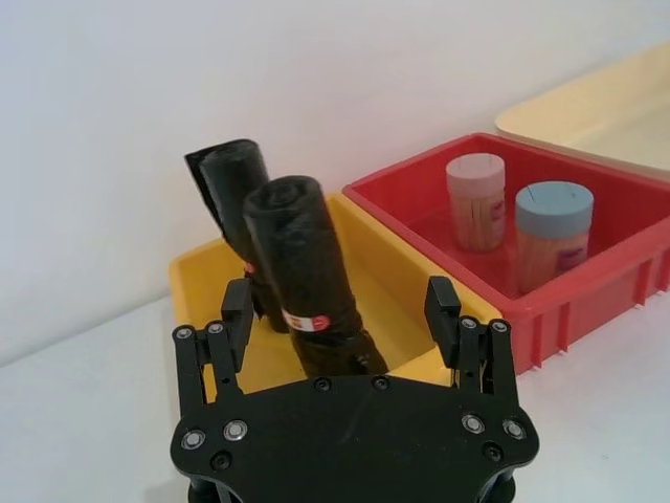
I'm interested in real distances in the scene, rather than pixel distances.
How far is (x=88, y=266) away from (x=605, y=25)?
0.769m

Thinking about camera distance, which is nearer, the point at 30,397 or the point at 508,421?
the point at 508,421

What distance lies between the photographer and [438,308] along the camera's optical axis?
167 millimetres

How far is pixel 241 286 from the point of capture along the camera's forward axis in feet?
0.569

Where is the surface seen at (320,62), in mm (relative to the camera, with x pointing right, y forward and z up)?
(-14, 438, 204)

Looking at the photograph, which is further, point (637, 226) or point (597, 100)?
point (597, 100)

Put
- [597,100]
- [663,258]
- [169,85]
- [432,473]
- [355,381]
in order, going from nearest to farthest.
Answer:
1. [432,473]
2. [355,381]
3. [663,258]
4. [169,85]
5. [597,100]

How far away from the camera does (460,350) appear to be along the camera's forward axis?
0.491ft

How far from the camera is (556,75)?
1.985ft

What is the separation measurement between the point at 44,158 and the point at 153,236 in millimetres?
117

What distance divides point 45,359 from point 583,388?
1.577ft

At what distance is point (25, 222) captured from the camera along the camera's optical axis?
36.9cm

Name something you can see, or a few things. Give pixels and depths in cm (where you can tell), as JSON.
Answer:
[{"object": "garbage bag", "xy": [305, 267]}, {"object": "blue-capped jar", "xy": [554, 232]}, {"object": "slimmer plain black roll", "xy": [232, 178]}, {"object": "yellow bin", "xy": [200, 284], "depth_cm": 39.2}, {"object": "pink-capped jar", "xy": [476, 200]}]

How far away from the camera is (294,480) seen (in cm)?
9.9

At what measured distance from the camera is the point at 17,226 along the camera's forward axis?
1.208 ft

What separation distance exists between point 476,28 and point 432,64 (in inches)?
3.07

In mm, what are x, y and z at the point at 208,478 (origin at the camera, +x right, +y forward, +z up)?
(-30, 99, -55)

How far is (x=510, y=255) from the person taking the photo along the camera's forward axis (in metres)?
0.404
